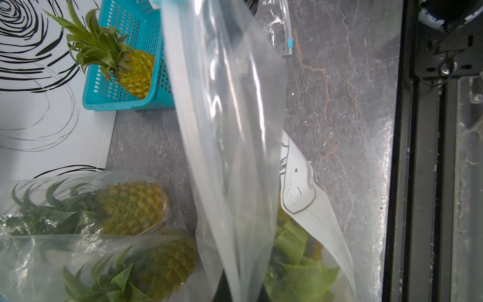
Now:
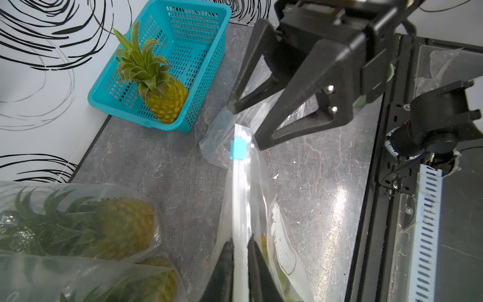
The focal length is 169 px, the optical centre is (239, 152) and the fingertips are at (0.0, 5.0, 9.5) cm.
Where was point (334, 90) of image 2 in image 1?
out of view
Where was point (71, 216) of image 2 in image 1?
[64, 201]
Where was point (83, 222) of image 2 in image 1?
[81, 206]
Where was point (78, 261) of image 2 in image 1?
[80, 239]
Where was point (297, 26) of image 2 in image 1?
out of view
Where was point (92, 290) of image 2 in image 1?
[98, 262]
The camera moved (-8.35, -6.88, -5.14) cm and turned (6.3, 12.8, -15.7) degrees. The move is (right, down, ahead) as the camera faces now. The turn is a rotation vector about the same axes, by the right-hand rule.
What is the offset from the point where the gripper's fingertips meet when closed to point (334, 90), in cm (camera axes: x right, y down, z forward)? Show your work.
Match in image 1: out of view, so can't triangulate
Estimated depth ≈ 11.2 cm
Right of the camera ≈ 6.3 cm
Down from the camera ≈ -3.9 cm
From the fingertips = (right, down, depth) − fingertips = (6.3, -3.9, 11.2) − (0.0, 5.0, 9.5) = (6.3, -8.9, 1.7) cm
Would the fingertips close on that exact spot? no
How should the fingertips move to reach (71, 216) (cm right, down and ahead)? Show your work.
Match in image 1: (64, 201)
Lens distortion: small
With the camera's turn undone = (64, 201) rotated by (-6.3, -12.8, 15.7) degrees = (-62, 167)
Shift in x = -62 − 71 = -133 px
Pixels from centre = -62 − 239 = -301 px
Depth = (focal length × move right − pixels from centre × move ahead) ÷ shift = (169 × (-8.35) − (-301) × (-5.14)) ÷ (-133) = (-1411.15 − 1547.14) ÷ (-133) = -2958.29 ÷ (-133) = 22.2 cm
Right of the camera ≈ -22.2 cm
Down from the camera ≈ 7.9 cm
From the fingertips = (right, down, depth) − fingertips = (-22.2, 7.9, 22.2) − (0.0, 5.0, 9.5) = (-22.2, 2.9, 12.7) cm
Would the fingertips close on that exact spot? no
